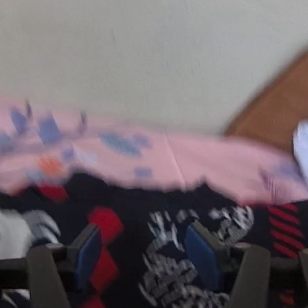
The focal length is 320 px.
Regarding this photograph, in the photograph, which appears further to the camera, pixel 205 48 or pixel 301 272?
pixel 205 48

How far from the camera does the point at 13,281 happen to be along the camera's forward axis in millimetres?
89

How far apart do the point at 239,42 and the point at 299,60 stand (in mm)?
106

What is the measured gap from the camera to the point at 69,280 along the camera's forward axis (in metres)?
0.099

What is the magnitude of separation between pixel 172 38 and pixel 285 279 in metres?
0.308

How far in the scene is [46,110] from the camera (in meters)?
0.329

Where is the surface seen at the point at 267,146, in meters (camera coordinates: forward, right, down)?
(0.464, 0.174, -0.011)

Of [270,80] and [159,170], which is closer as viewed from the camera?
[159,170]

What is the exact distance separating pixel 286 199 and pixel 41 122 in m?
0.295

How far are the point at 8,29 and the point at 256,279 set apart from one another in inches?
12.39

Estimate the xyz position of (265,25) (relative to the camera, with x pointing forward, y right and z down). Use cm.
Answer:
(36.6, 14.5, -16.5)

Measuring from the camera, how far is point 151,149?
35.4cm

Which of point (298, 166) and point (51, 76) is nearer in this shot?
point (51, 76)

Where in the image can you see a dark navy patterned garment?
(175, 248)

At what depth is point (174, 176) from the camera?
12.70 inches

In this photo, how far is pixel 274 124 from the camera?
0.453 meters

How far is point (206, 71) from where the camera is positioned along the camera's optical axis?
385 mm

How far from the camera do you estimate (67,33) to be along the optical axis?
0.307 m
